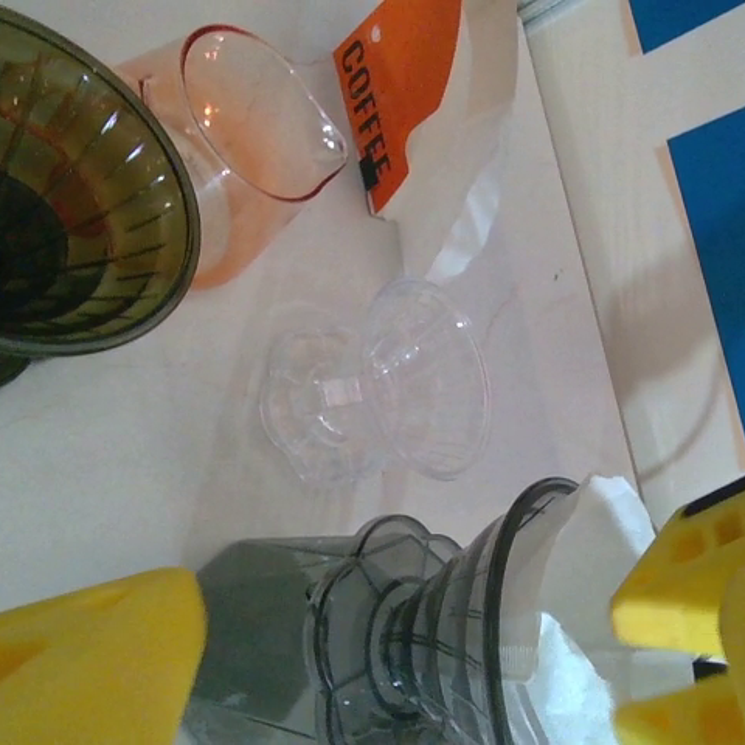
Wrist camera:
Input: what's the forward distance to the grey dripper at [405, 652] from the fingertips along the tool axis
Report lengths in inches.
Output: 2.9 inches from the fingertips.
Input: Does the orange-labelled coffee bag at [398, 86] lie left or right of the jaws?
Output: Left.
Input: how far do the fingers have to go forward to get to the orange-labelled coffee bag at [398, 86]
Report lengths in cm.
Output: 36.9 centimeters.
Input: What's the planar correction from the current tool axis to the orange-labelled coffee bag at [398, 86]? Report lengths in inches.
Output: It's 1.6 inches to the left and 2.7 inches up in the gripper's frame.
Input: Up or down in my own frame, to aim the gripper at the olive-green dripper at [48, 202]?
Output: To aim directly at the olive-green dripper at [48, 202], the end effector must shift, in its own frame, up.
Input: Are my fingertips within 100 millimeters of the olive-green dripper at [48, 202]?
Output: no
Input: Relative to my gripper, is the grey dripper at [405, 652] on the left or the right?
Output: Left.
